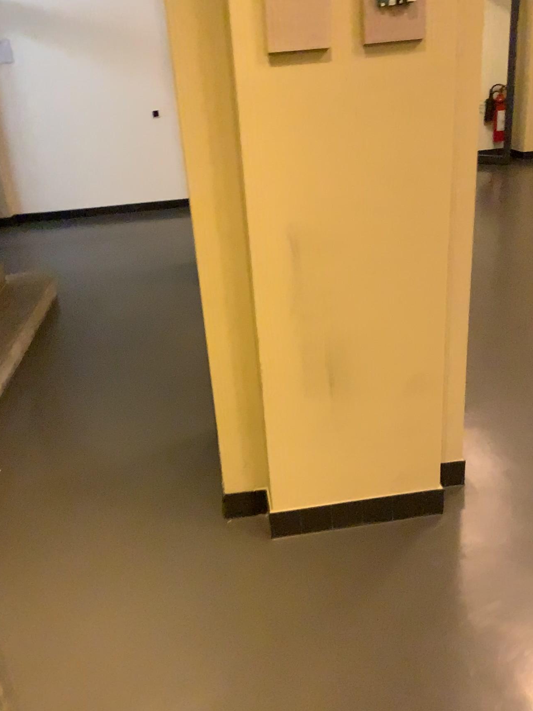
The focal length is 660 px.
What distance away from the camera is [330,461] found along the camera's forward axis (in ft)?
6.66

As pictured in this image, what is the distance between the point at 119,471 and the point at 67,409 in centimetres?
64

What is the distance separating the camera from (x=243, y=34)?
155cm

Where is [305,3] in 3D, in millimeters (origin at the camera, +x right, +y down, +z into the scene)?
(90, -811, 1504)

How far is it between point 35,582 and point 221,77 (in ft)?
5.07

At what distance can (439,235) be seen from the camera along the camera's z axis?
184 cm

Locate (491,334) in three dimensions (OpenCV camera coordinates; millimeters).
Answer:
(1206, -111, 3548)

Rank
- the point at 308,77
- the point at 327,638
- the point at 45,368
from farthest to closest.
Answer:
the point at 45,368 > the point at 327,638 > the point at 308,77

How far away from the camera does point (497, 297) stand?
3988 millimetres

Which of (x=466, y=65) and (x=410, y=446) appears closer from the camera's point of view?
(x=466, y=65)

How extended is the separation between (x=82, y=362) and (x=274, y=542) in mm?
1812

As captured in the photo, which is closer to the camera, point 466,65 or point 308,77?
point 308,77

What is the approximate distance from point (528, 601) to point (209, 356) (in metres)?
1.12

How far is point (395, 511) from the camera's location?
2154 mm

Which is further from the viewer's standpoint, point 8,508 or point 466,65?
point 8,508

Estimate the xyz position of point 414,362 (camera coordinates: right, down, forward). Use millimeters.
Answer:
(438, 21, 1967)

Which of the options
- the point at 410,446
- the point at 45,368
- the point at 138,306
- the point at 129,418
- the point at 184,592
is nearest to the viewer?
the point at 184,592

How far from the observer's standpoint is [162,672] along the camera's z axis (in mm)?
1668

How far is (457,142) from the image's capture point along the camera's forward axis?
72.1 inches

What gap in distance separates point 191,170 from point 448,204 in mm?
733

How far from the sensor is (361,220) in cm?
174

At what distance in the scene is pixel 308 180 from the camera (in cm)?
168

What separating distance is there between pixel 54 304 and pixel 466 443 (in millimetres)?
2856
